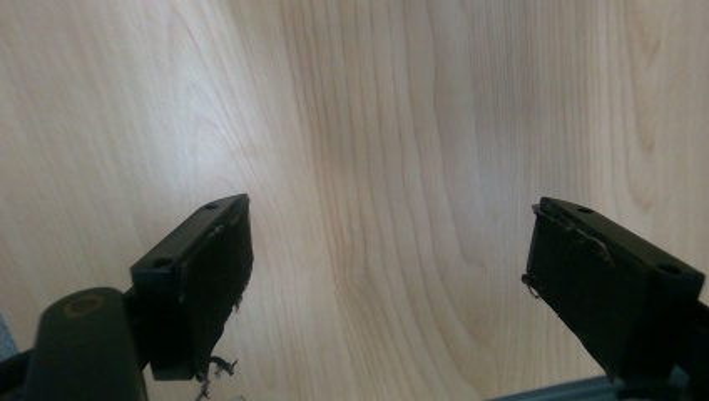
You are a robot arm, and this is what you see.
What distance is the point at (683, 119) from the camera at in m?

0.190 m

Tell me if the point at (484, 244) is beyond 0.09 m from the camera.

yes

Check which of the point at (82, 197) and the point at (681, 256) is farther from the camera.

the point at (681, 256)

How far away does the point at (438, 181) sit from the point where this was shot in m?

0.188 m

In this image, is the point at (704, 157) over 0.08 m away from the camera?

yes

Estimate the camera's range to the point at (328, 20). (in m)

0.163 m

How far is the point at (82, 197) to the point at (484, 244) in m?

0.206 m

